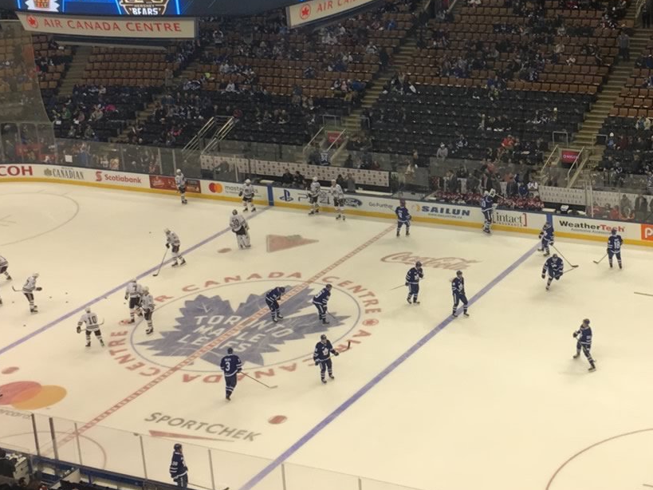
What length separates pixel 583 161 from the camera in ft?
110

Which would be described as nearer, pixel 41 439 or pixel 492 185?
pixel 41 439

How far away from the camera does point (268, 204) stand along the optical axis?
3696 cm

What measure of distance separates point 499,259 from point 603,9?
1168cm

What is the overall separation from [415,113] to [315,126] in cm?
310

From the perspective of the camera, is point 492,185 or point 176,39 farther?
point 492,185

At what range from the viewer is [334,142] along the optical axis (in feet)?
123

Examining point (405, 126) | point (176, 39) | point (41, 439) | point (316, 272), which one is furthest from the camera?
point (405, 126)

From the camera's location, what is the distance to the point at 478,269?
30.4m

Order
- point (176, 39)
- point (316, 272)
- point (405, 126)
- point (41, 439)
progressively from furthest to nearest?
point (405, 126)
point (316, 272)
point (176, 39)
point (41, 439)

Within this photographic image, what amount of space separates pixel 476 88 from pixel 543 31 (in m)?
3.21

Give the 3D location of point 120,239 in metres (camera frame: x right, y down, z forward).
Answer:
(-5.41, -0.19, 34.96)

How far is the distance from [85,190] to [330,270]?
457 inches

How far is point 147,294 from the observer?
28470mm

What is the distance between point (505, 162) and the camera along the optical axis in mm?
34193

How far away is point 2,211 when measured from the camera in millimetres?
38285

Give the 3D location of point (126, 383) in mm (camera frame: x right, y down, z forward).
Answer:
(-3835, 2640, 25880)

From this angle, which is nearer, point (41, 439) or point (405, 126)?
point (41, 439)

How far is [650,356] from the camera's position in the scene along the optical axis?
24.7 m

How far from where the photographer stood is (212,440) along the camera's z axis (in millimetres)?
23165

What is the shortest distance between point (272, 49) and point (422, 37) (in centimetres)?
525

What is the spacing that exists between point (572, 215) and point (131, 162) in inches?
553

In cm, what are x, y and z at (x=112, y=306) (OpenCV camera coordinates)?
(-482, 135, 3013)
